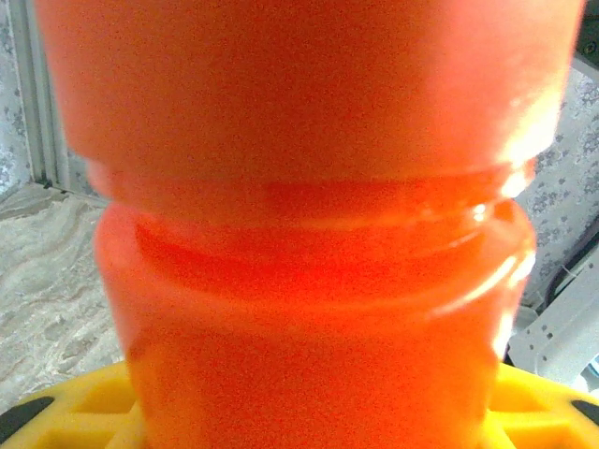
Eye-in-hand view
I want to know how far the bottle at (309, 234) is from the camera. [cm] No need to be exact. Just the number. 5
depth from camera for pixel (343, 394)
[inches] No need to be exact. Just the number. 2
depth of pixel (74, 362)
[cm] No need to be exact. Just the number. 42
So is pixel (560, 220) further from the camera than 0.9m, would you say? no
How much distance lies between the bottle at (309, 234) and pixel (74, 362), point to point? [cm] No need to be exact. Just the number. 49
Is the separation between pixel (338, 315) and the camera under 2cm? no
